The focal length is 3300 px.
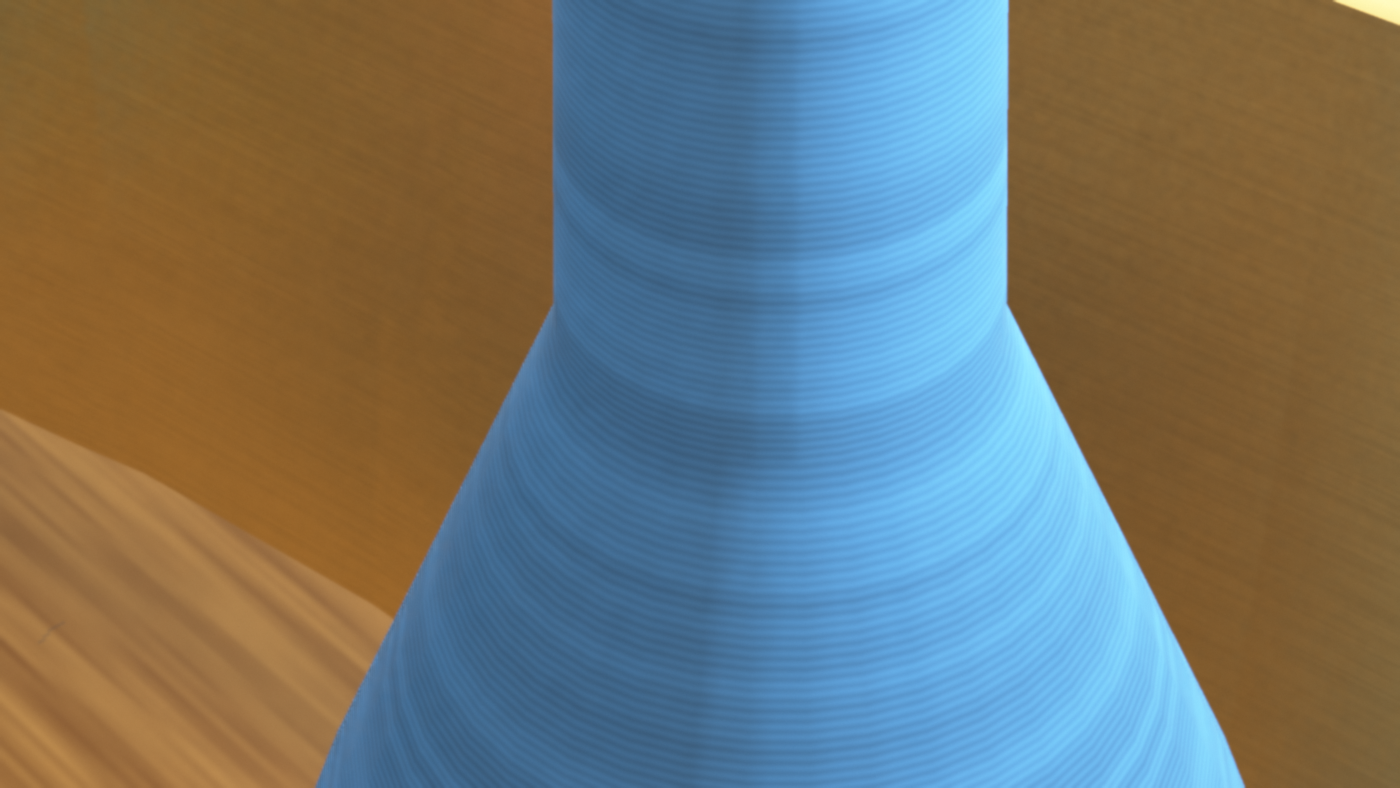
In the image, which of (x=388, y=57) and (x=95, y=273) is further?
(x=95, y=273)

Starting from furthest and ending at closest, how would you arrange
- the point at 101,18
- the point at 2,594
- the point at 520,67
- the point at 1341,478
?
the point at 2,594 → the point at 101,18 → the point at 520,67 → the point at 1341,478

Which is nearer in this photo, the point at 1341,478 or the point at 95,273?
the point at 1341,478

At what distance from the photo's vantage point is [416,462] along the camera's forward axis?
1.543 feet

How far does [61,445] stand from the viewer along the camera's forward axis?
596 mm

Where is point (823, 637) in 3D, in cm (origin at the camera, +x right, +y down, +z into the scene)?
(0.8, 1.7, 22.5)

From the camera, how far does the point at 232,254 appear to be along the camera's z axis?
476 millimetres

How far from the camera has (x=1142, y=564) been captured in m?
0.386

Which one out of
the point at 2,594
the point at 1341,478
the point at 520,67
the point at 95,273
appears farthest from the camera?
the point at 2,594

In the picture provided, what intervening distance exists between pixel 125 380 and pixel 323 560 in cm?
4.4

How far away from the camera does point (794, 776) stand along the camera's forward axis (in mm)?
227

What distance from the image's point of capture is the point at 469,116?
425mm

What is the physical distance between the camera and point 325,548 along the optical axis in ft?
1.631

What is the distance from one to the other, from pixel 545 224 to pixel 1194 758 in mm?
189

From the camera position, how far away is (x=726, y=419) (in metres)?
0.220

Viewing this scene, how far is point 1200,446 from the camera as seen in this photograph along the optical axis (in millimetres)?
371

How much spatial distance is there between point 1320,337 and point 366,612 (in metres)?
0.245

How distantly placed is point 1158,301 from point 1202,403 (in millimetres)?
13

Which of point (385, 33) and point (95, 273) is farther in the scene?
point (95, 273)

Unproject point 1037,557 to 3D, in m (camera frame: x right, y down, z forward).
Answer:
(0.024, 0.012, 0.232)

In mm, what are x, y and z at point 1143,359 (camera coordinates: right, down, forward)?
(50, -4, 371)

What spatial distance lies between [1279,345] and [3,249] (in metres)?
0.231

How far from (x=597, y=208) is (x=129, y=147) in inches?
10.82
